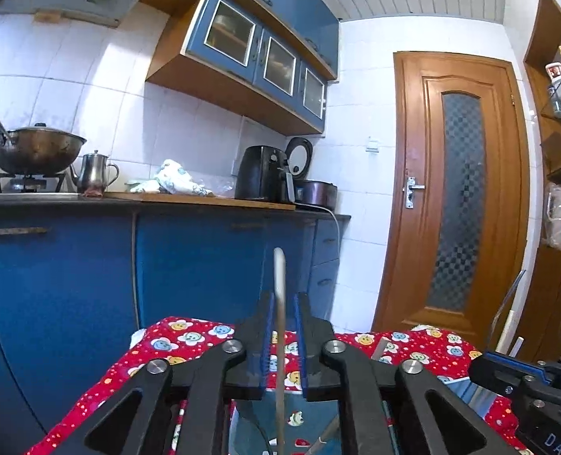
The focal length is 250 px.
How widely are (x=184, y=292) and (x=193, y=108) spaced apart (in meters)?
0.914

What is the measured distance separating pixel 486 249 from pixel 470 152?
54.7cm

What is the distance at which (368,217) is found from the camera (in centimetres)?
141.4

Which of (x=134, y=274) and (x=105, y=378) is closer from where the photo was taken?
(x=105, y=378)

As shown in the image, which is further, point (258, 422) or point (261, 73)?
point (261, 73)

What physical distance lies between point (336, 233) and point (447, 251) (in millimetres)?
657

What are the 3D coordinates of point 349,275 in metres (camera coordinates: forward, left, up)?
(1.478, -0.431, -0.301)

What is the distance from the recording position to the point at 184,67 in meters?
0.761

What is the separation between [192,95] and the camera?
103.4 cm

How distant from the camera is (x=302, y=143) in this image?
4.793 feet

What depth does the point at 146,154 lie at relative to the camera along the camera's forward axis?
0.923 m

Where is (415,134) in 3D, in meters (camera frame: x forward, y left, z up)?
(1.203, -0.774, 0.548)

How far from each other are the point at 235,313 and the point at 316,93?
53.70 inches

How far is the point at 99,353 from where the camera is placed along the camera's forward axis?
395 mm

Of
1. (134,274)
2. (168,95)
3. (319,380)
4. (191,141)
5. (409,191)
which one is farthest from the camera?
(409,191)

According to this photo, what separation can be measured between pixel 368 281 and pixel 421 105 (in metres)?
1.131

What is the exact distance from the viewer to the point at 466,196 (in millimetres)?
1064

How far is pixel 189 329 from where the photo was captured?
0.362 m

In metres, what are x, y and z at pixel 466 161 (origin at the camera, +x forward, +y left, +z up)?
(1.051, -1.029, 0.379)

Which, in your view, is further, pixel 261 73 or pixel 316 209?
pixel 316 209

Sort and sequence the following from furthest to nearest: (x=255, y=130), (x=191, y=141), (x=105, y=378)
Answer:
(x=255, y=130), (x=191, y=141), (x=105, y=378)

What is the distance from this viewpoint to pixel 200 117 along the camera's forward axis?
111.6 cm

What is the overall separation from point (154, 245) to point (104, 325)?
0.750 ft
